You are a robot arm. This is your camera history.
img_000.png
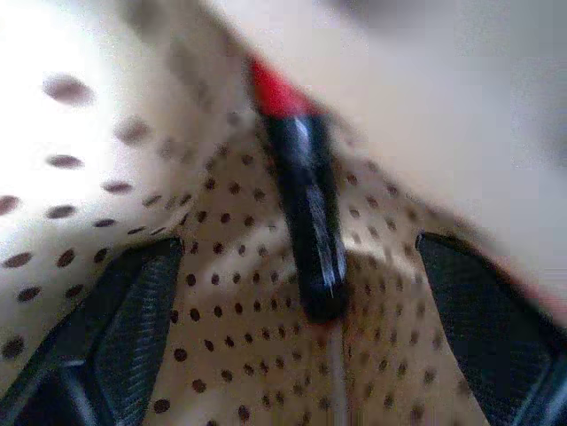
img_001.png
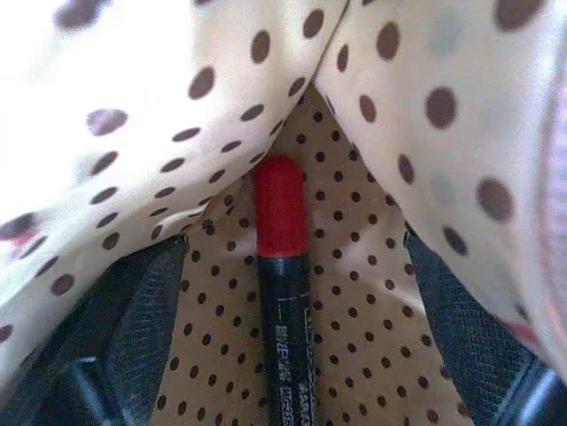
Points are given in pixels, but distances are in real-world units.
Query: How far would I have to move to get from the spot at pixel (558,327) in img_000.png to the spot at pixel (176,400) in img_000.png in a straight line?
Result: 91 mm
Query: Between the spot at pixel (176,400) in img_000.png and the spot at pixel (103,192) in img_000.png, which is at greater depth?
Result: The spot at pixel (176,400) in img_000.png
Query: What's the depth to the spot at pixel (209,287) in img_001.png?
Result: 125 mm
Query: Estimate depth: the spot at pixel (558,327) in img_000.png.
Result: 64 mm
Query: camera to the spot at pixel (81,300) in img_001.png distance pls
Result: 68 mm
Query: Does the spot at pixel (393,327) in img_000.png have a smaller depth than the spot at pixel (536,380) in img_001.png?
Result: No
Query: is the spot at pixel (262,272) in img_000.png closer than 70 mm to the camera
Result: No
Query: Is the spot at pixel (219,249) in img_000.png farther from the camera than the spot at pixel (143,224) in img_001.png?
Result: Yes
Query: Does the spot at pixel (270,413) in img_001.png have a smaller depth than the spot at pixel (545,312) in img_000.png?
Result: No
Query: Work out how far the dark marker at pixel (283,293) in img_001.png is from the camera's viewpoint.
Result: 120 mm
